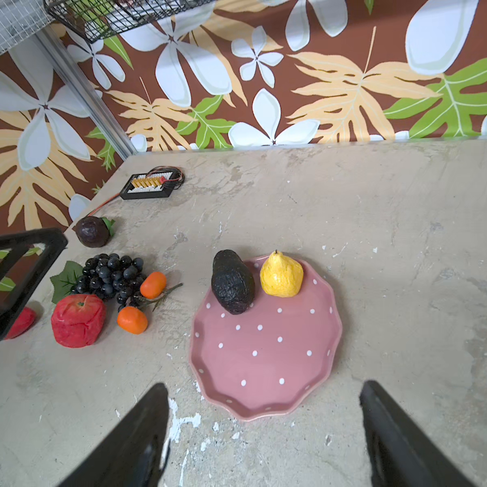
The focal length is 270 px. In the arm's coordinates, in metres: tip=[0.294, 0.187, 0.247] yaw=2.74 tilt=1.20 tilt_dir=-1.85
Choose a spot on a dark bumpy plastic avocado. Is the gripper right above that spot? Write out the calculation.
Dark bumpy plastic avocado: at (232, 281)
Going straight down, the gripper lands at: (333, 461)
Offset right in the image: about -0.090 m
Offset up in the image: about 0.168 m
Image right, in the arm's axes = (cos(yaw), sin(yaw)) = (cos(2.74), sin(2.74)) = (-0.920, 0.391)
Image up, in the arm's axes = (-sin(yaw), cos(yaw)) = (-0.391, -0.920)
Move = offset right * image right + offset up * image up = -0.090 * (-0.920, 0.391) + 0.168 * (-0.391, -0.920) = (0.017, -0.190) m
Goal = tip + move = (0.294, 0.187) + (0.017, -0.190) = (0.311, -0.003) m
Distance to move = sqrt(0.017^2 + (-0.190)^2) = 0.191 m
Lined up (within 0.02 m)? 0.191 >= 0.02, so no
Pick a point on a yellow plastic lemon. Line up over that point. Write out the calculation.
Yellow plastic lemon: at (281, 274)
Going straight down, the gripper lands at: (333, 461)
Offset right in the image: about -0.028 m
Offset up in the image: about 0.170 m
Image right, in the arm's axes = (cos(yaw), sin(yaw)) = (cos(2.74), sin(2.74)) = (-0.920, 0.391)
Image up, in the arm's axes = (-sin(yaw), cos(yaw)) = (-0.391, -0.920)
Move = offset right * image right + offset up * image up = -0.028 * (-0.920, 0.391) + 0.170 * (-0.391, -0.920) = (-0.041, -0.167) m
Goal = tip + move = (0.294, 0.187) + (-0.041, -0.167) = (0.253, 0.020) m
Distance to move = sqrt((-0.041)^2 + (-0.167)^2) = 0.172 m
Lined up already (within 0.02 m)? 0.172 >= 0.02, so no
